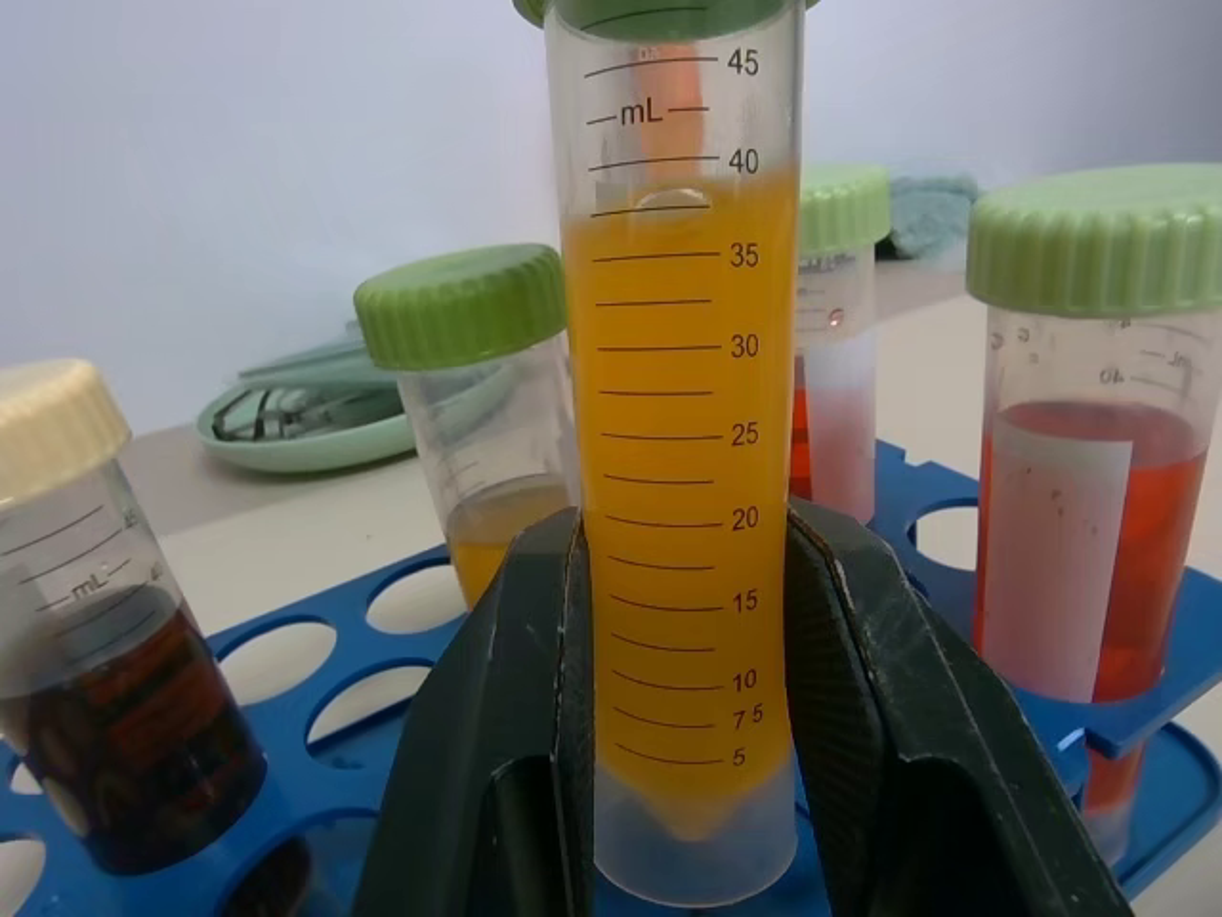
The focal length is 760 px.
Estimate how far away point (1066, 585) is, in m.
0.113
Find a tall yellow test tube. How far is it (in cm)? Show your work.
Position in the image: (686, 383)
Edge pixels: (581, 453), (787, 453)
Size in pixels = 787 - 581 = 206 px
True size ≈ 2.3 cm
Depth = focal length * true size / size in pixels = 760 * 2.3 / 206 = 8.5 cm
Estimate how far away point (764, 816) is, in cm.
9.7
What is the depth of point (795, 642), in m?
0.085
